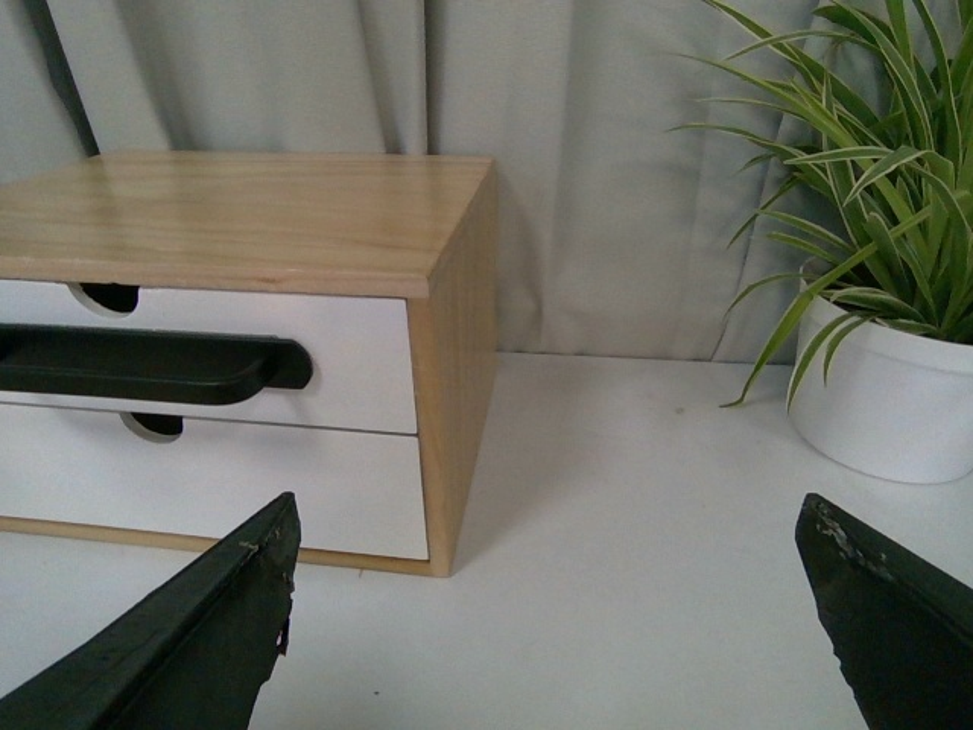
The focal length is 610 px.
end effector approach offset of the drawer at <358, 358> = 18.9 cm.
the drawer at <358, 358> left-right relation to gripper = Left.
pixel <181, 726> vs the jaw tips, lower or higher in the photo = Lower.
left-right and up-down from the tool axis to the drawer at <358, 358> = 7.3 cm left; 7.6 cm down.
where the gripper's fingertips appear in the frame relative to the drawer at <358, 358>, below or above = Below.
